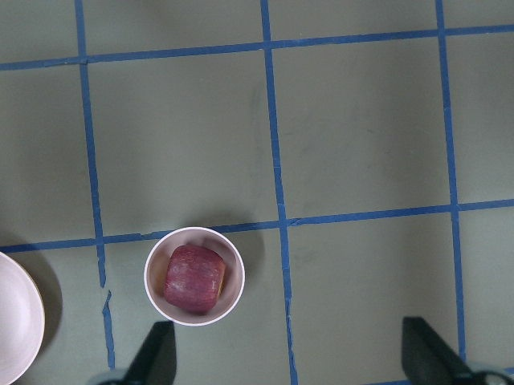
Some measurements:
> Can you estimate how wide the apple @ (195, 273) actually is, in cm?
It measures about 6.7 cm.
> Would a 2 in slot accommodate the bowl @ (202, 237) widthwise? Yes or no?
No
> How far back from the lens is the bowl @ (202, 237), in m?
Around 0.475 m.
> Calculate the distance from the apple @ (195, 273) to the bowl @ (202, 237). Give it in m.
I'd say 0.050 m.
